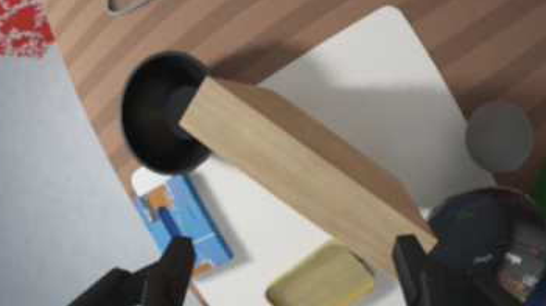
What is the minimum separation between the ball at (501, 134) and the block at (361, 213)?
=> 2.3 inches
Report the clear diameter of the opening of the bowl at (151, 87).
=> 3.8 inches
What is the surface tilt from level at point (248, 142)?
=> 0°
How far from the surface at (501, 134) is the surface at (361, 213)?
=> 5.2 inches
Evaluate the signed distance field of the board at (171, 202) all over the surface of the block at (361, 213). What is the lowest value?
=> 3.4 inches
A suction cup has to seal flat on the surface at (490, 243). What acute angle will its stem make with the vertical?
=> 0°
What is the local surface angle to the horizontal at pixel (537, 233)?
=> 72°
